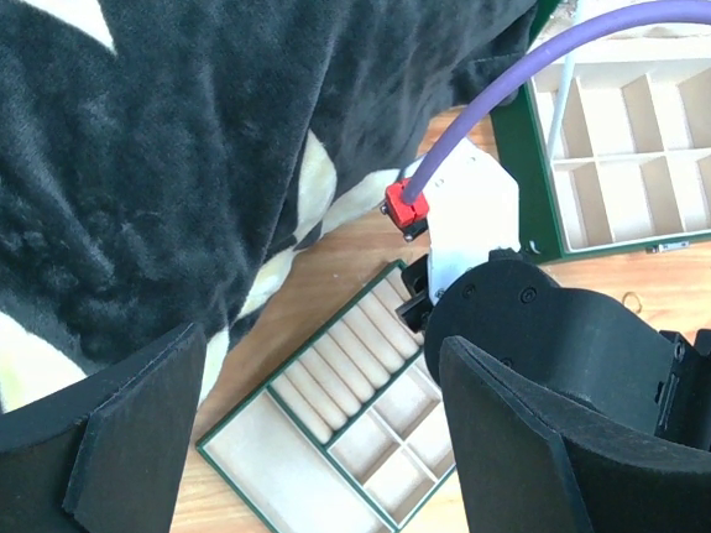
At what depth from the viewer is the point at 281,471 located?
40.2cm

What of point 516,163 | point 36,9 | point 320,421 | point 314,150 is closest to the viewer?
point 36,9

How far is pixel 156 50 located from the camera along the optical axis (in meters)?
0.232

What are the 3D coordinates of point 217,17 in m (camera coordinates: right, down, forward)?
(-0.063, -0.113, 0.241)

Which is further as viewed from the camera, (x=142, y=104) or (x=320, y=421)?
(x=320, y=421)

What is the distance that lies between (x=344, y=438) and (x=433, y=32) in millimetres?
295

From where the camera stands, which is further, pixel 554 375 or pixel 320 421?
pixel 320 421

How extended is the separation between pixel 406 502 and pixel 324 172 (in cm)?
27.2

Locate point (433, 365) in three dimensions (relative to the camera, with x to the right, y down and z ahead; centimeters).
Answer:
(3.1, 3.9, 21.4)

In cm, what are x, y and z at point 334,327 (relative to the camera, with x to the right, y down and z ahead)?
(-1.7, 4.8, 42.2)

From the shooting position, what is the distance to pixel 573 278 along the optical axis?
511 mm

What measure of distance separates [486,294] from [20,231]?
19.1cm

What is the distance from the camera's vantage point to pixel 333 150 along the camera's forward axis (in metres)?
0.309

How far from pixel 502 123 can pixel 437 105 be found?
0.270 feet

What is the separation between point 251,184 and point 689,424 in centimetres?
21.1

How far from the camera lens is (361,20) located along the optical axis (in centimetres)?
27.8

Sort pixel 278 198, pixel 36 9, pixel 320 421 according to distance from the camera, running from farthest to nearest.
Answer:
1. pixel 320 421
2. pixel 278 198
3. pixel 36 9

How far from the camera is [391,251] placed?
46.5 centimetres

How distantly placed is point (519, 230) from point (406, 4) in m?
0.253

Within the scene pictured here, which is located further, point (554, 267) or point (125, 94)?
point (554, 267)

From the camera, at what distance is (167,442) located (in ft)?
0.373

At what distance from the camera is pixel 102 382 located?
97mm

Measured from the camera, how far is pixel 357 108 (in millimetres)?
312
